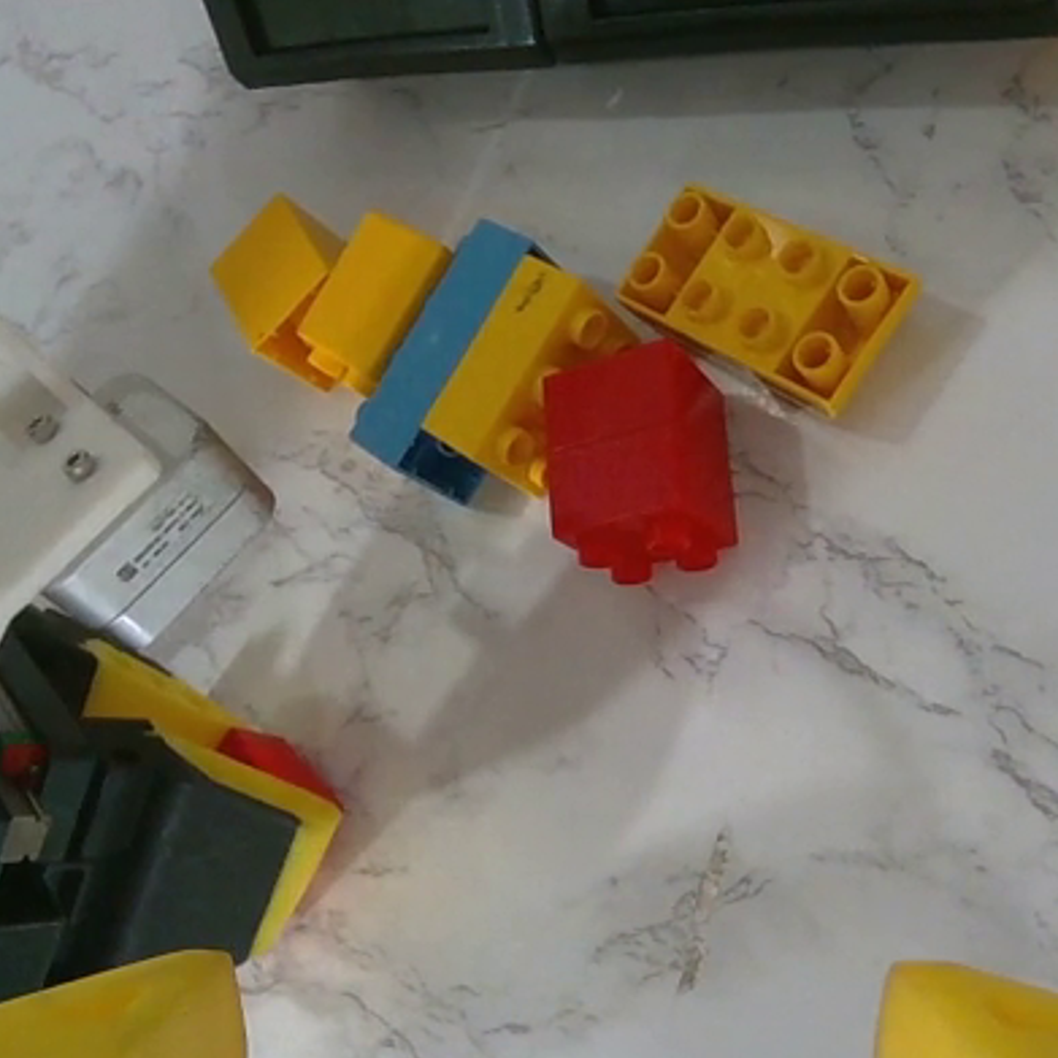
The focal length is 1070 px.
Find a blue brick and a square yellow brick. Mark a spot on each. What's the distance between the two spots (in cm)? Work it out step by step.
Blue brick: at (388, 423), depth ≈ 26.0 cm
Square yellow brick: at (377, 288), depth ≈ 27.2 cm
Difference in the image plane ≈ 3.7 cm
Depth difference = 27.2 - 26.0 = 1.2 cm
Straight-line distance = √(difference in the image plane² + depth difference²) = √(3.7² + 1.2²) = 3.9 cm
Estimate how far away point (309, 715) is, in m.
0.293
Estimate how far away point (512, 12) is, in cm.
26.2
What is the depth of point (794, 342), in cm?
22.4
